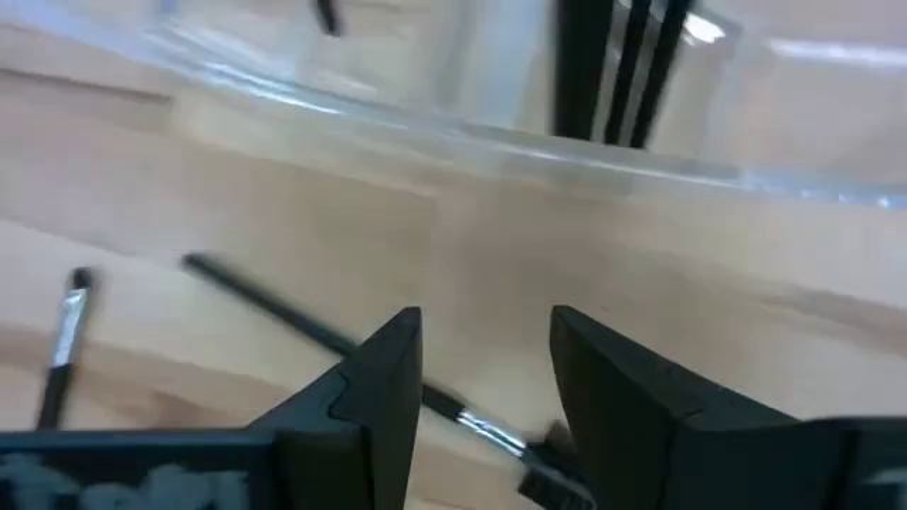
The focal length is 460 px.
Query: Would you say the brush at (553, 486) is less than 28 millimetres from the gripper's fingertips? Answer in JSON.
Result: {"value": false}
